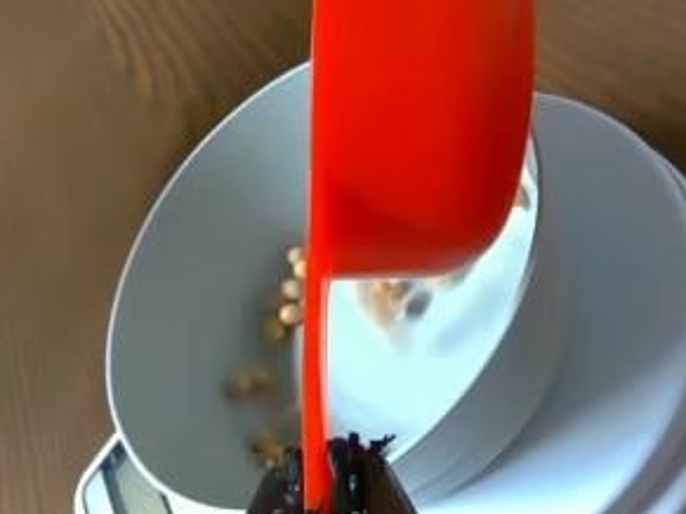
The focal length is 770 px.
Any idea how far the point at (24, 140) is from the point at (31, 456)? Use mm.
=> 257 millimeters.
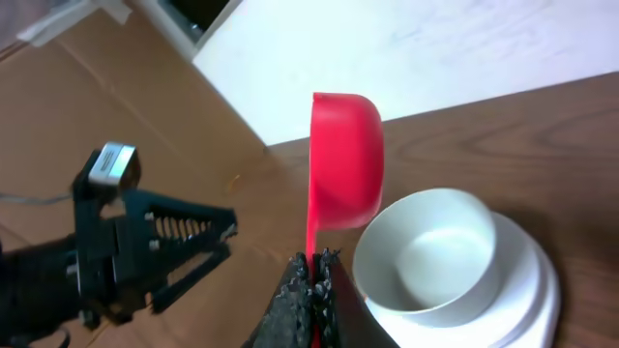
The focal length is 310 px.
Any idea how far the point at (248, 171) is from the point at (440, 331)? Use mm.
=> 809 millimeters.
